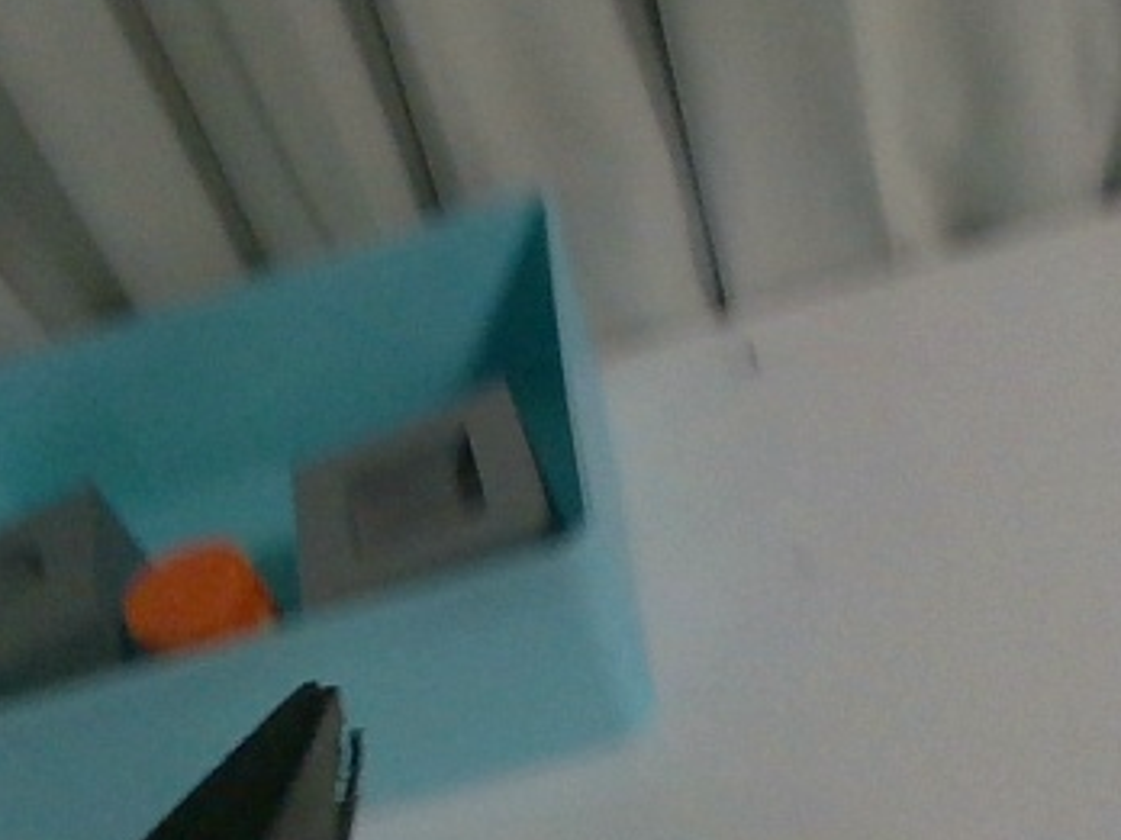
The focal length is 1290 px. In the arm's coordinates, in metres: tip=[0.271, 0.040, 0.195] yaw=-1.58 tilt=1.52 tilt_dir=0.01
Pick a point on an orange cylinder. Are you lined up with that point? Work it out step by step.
Orange cylinder: at (191, 593)
Going straight down, the gripper lands: below the picture
Error right in the picture ≈ -0.211 m
Error up in the picture ≈ 0.269 m
Picture right, in the arm's axes = (cos(yaw), sin(yaw)) = (cos(-1.58), sin(-1.58)) = (-0.009, -1.000)
Picture up, in the arm's axes = (-sin(yaw), cos(yaw)) = (1.000, -0.009)
Move = error right × picture right + error up × picture up = -0.211 × (-0.009, -1.000) + 0.269 × (1.000, -0.009) = (0.271, 0.209) m
New position = tip + move = (0.271, 0.040) + (0.271, 0.209) = (0.542, 0.249) m
Distance to move = √(0.271² + 0.209²) = 0.342 m
Lined up (within 0.02 m)? 0.342 ≥ 0.02, so no
